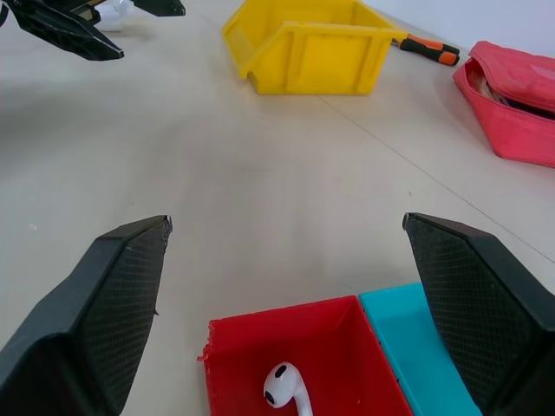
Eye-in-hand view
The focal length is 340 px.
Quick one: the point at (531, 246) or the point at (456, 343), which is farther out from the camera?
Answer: point at (531, 246)
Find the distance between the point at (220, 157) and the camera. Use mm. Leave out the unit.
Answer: 307
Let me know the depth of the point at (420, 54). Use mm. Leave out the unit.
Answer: 600
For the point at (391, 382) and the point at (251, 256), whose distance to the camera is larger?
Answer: point at (251, 256)
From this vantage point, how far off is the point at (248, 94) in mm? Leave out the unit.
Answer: 403
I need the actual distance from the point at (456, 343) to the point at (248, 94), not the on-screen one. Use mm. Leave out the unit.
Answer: 373
